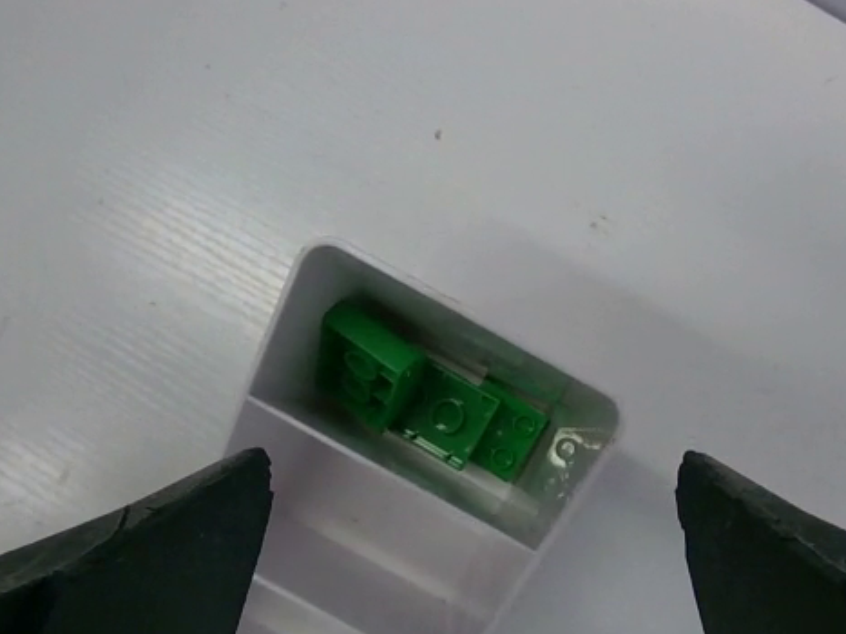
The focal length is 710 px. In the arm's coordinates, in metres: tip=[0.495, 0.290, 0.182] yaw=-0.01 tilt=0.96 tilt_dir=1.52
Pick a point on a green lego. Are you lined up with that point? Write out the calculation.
Green lego: pixel (515, 428)
Where the gripper would land if lowered vertically: (470, 455)
Offset right in the picture ≈ 0.018 m
Offset up in the picture ≈ 0.010 m
Picture right, in the arm's axes = (cos(yaw), sin(yaw)) = (cos(-0.01), sin(-0.01)) = (1.000, -0.010)
Picture up, in the arm's axes = (-sin(yaw), cos(yaw)) = (0.010, 1.000)
Move = offset right × picture right + offset up × picture up = 0.018 × (1.000, -0.010) + 0.010 × (0.010, 1.000) = (0.018, 0.010) m
Goal = tip + move = (0.495, 0.290) + (0.018, 0.010) = (0.513, 0.300) m
Length of the move = √(0.018² + 0.010²) = 0.021 m
Lined up (within 0.02 m)? 0.021 ≥ 0.02, so no
